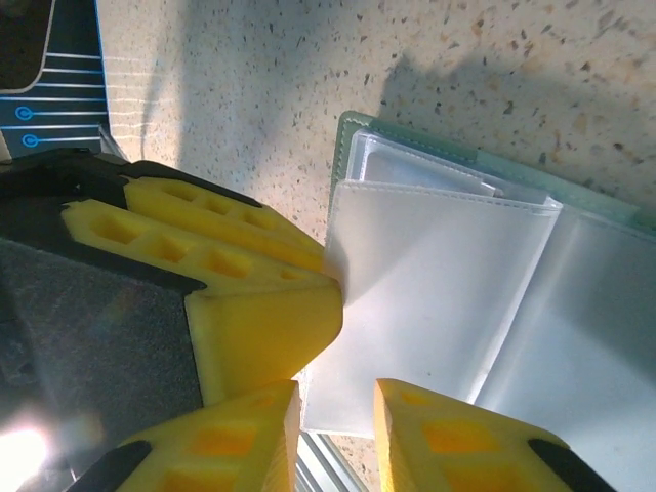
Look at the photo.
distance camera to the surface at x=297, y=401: 3.5 inches
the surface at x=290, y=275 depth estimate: 3.6 inches
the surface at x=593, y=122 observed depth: 3.8 inches
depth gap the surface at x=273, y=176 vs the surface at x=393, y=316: 4.3 inches
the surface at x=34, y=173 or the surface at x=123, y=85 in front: the surface at x=34, y=173
